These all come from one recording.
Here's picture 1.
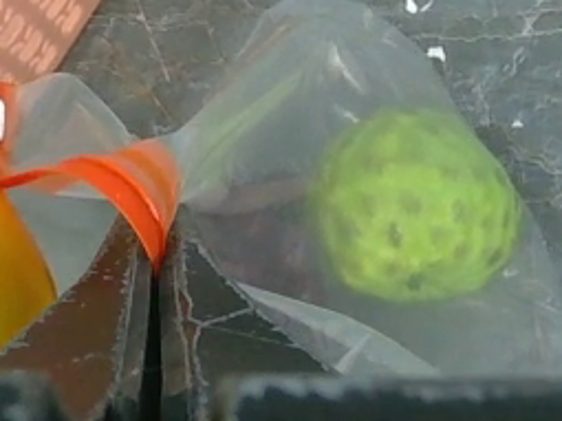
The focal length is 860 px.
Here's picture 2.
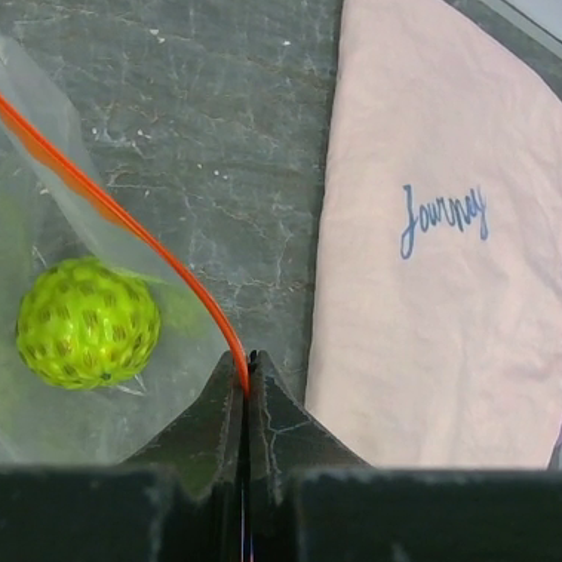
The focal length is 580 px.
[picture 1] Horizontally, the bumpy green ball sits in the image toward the right.
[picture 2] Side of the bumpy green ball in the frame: left.
